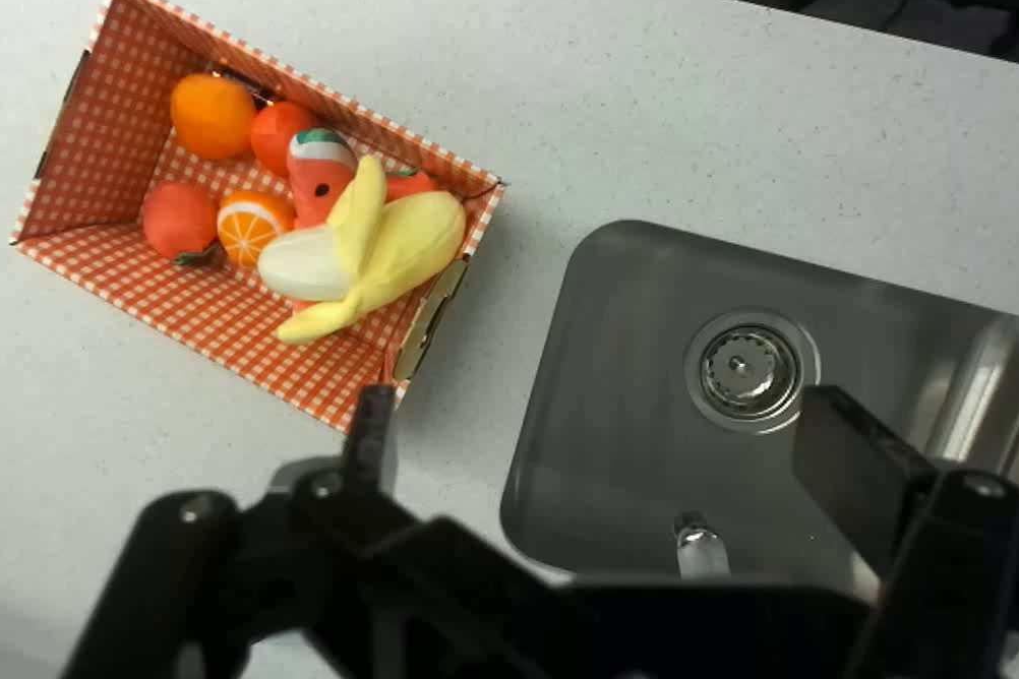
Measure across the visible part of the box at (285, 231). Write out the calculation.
Actual size ≈ 26.1 cm
Endpoints: (61, 110), (439, 315)
Size in pixels = √((439 - 61)² + (315 - 110)²) = 430 px
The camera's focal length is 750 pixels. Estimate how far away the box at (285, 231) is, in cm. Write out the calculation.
Depth = focal length × actual size / size in pixels = 750 × 26.1 / 430 = 45.5 cm
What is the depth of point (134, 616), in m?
0.088
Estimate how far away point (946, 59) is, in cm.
47.1
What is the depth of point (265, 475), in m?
0.576
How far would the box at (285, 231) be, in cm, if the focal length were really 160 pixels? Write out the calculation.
Depth = focal length × actual size / size in pixels = 160 × 26.1 / 430 = 9.7 cm
